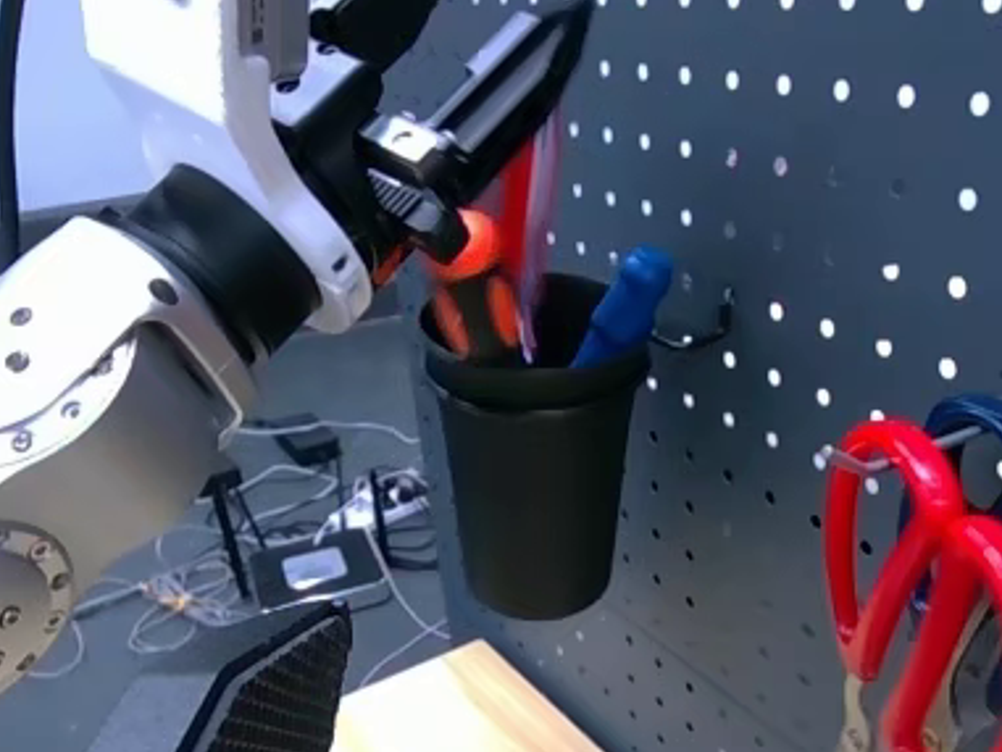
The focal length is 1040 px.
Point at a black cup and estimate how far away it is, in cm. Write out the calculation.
Pixel: (537, 432)
Opposite edges: (450, 466), (626, 433)
Apparent span = √((626 - 450)² + (466 - 433)²) = 179 px
Physical span ≈ 6.3 cm
Distance = focal length × physical span / apparent span = 1040 × 6.3 / 179 = 36.6 cm
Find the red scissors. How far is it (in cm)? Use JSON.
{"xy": [969, 556], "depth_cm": 23.7}
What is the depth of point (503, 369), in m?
0.330
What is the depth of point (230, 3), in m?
0.201
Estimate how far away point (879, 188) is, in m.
0.288
